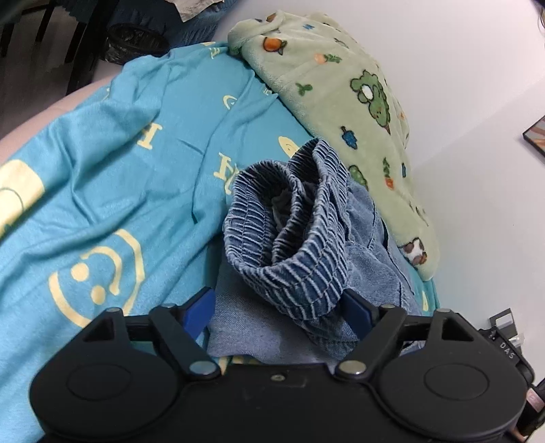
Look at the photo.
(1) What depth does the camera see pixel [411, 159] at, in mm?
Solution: Its depth is about 1187 millimetres.
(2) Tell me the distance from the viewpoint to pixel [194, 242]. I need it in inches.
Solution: About 7.5 inches from the camera.
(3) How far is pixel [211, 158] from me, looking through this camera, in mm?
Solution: That's 254 millimetres.
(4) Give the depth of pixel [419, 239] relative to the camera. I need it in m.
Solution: It's about 0.611 metres away.
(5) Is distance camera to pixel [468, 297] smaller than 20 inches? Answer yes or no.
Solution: no
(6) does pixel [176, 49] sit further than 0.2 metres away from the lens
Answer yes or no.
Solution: yes
